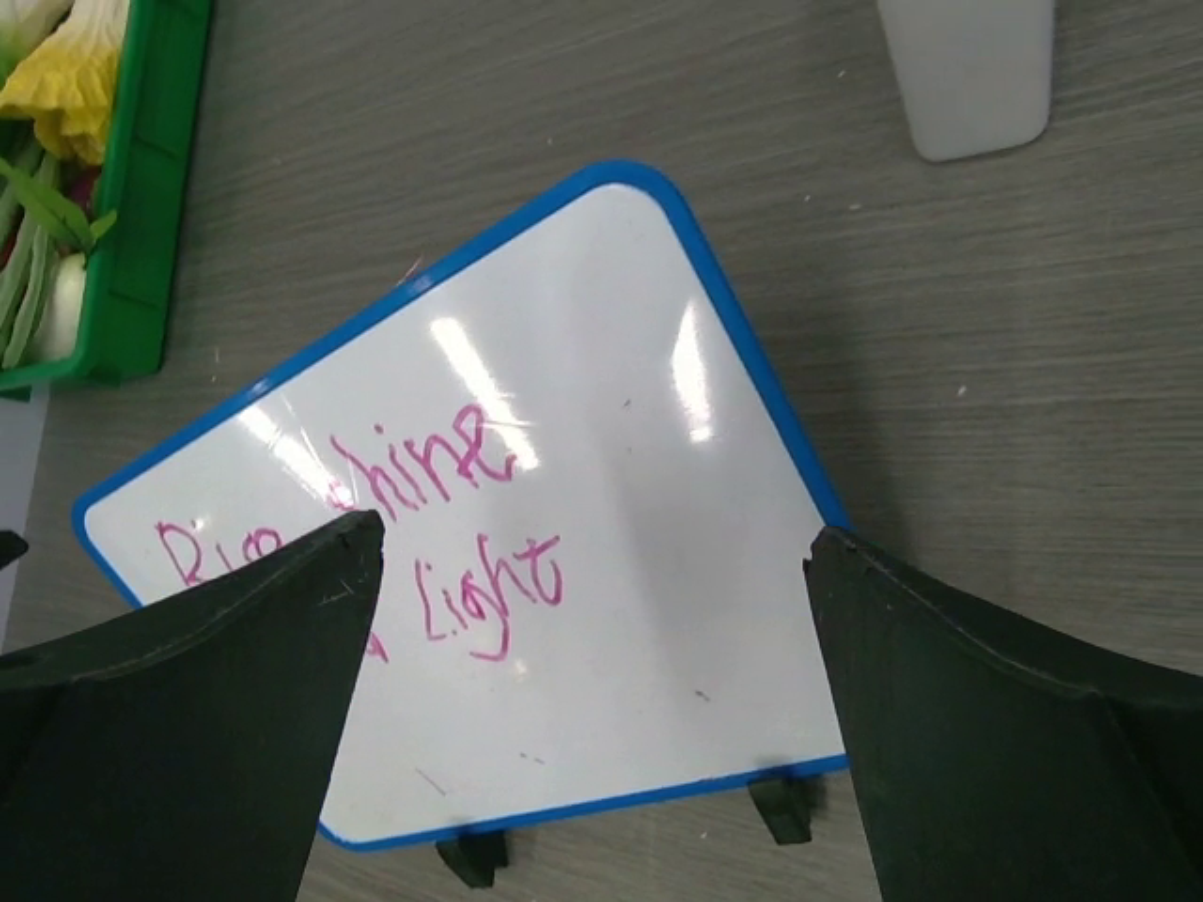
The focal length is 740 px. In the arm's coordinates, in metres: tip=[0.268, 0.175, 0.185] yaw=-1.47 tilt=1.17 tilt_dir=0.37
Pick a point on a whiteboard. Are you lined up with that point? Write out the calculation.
Whiteboard: at (566, 427)
Spot straight below the gripper: (749, 565)
Gap right in the picture ≈ -0.042 m
Gap up in the picture ≈ 0.040 m
Picture right, in the arm's axes = (cos(yaw), sin(yaw)) = (cos(-1.47), sin(-1.47)) = (0.101, -0.995)
Picture up, in the arm's axes = (-sin(yaw), cos(yaw)) = (0.995, 0.101)
Move = gap right · picture right + gap up · picture up = -0.042 · (0.101, -0.995) + 0.040 · (0.995, 0.101) = (0.036, 0.046) m
Target = tip + move = (0.268, 0.175) + (0.036, 0.046) = (0.304, 0.221) m
Distance to move = √(0.036² + 0.046²) = 0.058 m
Lined up (within 0.02 m)? 0.058 ≥ 0.02, so no
